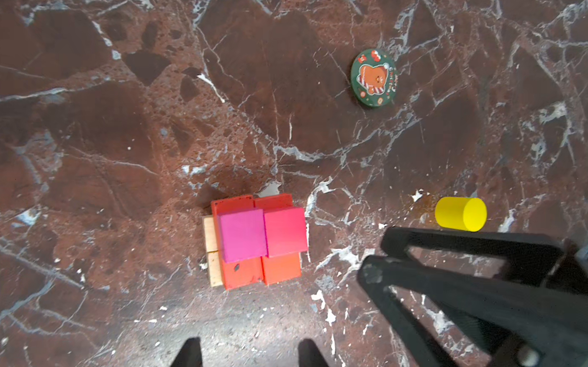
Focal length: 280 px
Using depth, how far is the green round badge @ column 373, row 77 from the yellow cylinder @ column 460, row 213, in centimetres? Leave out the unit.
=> 14
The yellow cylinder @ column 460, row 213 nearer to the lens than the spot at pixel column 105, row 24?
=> No
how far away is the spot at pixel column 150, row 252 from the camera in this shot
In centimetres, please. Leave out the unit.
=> 20
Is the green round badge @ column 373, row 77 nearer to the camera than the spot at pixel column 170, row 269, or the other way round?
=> spot at pixel column 170, row 269
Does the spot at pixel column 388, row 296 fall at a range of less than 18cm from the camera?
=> Yes
